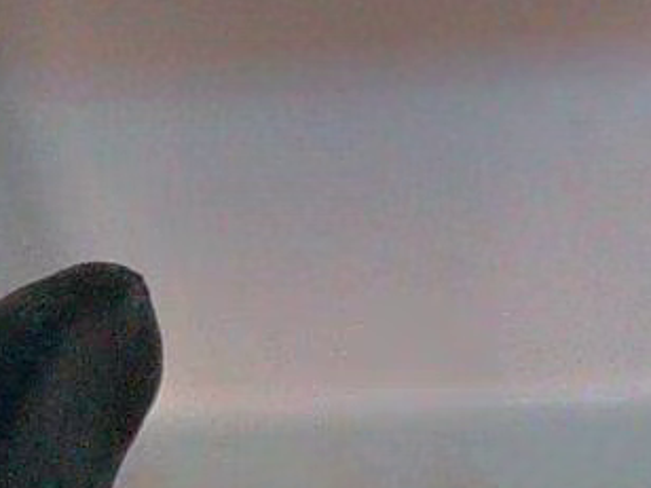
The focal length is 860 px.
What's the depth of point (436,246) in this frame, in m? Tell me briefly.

It's 0.244 m away.

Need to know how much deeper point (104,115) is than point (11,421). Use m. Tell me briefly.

Something like 0.160 m.

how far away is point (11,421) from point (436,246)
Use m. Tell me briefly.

I'd say 0.185 m.

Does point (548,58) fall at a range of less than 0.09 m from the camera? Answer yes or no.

no

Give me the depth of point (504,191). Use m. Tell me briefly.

It's about 0.234 m away.

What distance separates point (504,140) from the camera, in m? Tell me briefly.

Roughly 0.226 m from the viewpoint.

